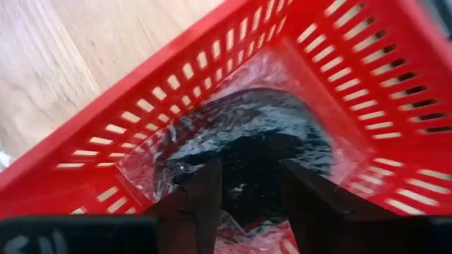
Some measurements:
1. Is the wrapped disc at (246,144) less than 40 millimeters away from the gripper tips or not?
Yes
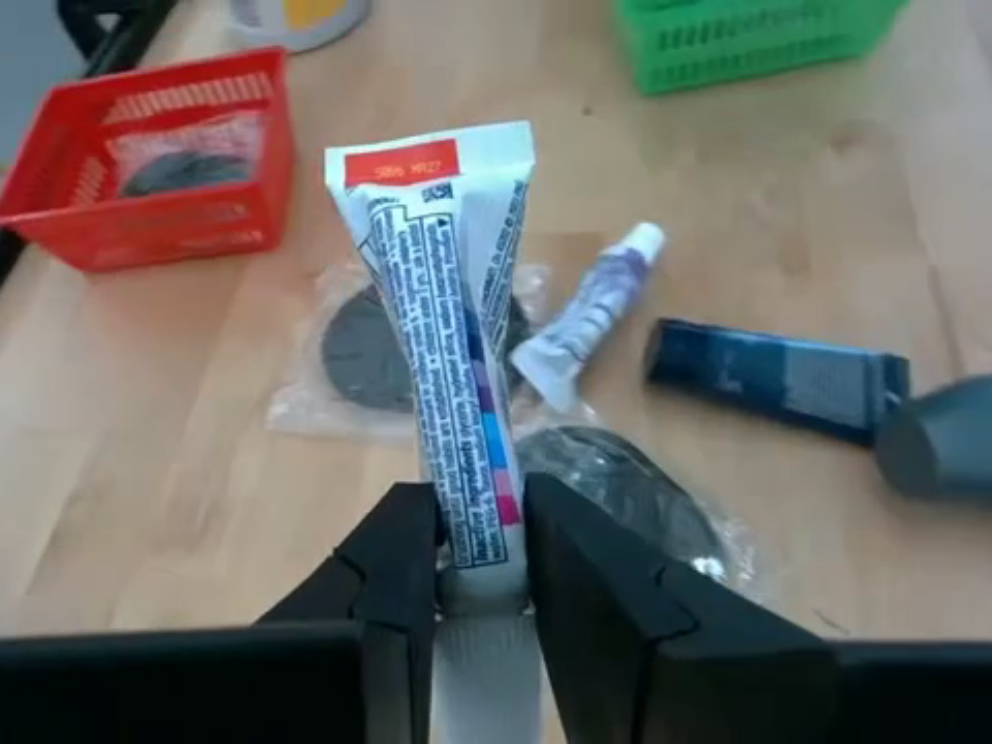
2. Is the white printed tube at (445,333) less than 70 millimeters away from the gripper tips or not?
Yes
